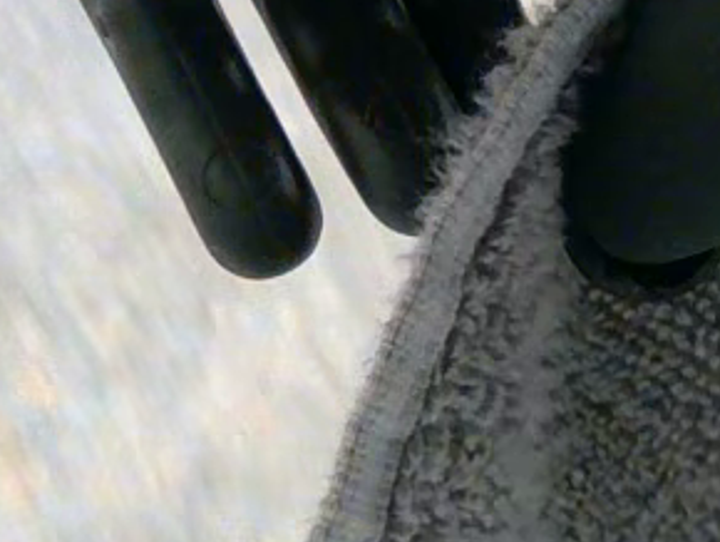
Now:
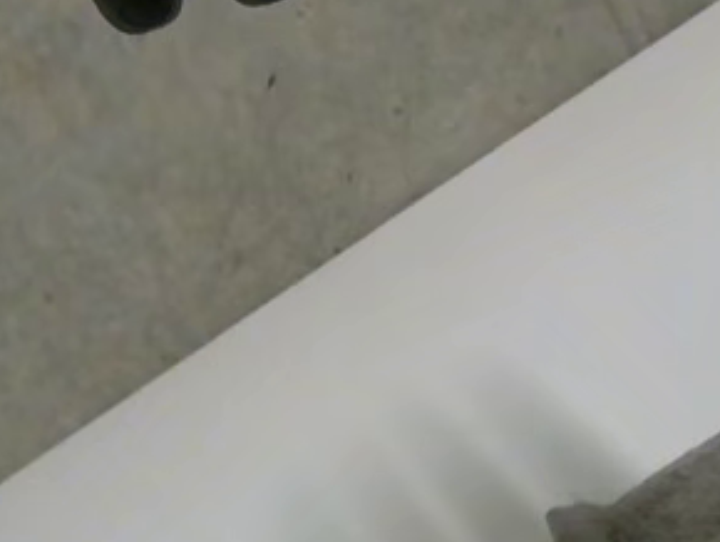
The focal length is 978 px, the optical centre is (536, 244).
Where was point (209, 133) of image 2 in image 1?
[141, 503]
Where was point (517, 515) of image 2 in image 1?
out of view
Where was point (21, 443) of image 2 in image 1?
out of view
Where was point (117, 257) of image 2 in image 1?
out of view
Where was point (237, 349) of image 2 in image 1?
out of view
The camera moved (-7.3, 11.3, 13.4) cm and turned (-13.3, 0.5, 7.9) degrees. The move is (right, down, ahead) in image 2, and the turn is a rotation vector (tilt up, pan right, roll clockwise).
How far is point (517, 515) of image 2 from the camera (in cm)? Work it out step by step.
Same point in image 1: out of view, so can't triangulate
Depth ≈ 30.7 cm
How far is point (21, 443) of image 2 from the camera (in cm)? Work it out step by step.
Same point in image 1: out of view, so can't triangulate
Depth ≈ 51.0 cm
